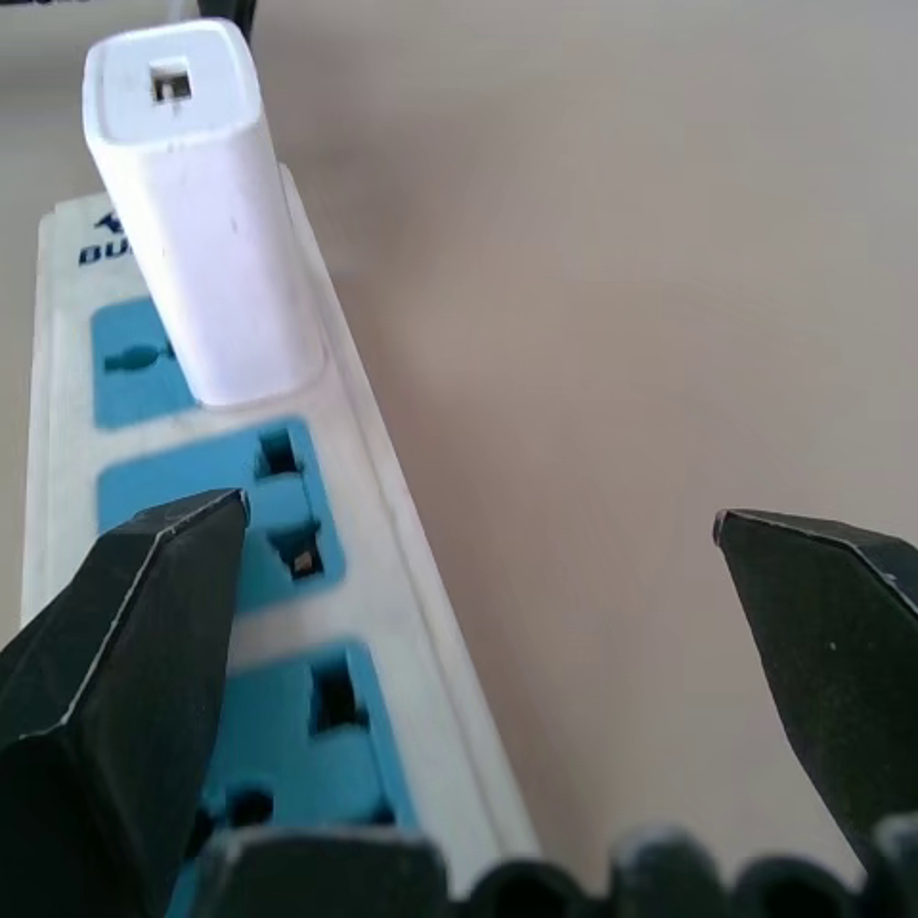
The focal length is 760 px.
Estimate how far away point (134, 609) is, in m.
0.07
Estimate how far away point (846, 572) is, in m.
0.07
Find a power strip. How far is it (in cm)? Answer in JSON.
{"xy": [339, 568], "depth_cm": 10.8}
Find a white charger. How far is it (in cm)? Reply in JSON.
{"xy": [174, 115], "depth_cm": 10.6}
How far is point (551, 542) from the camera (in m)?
0.14
